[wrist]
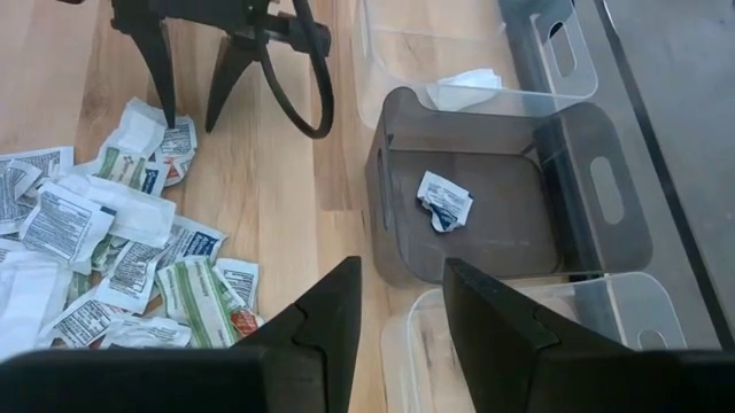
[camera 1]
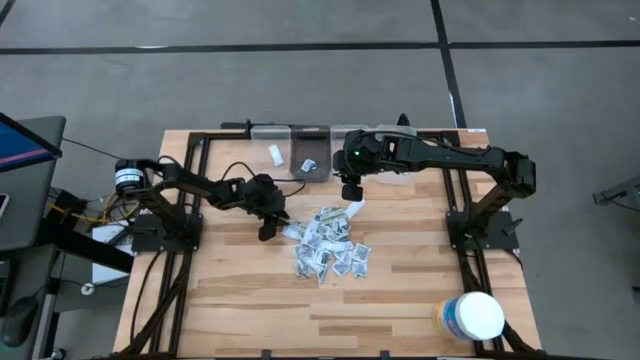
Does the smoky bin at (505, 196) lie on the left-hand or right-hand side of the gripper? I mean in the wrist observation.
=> Right
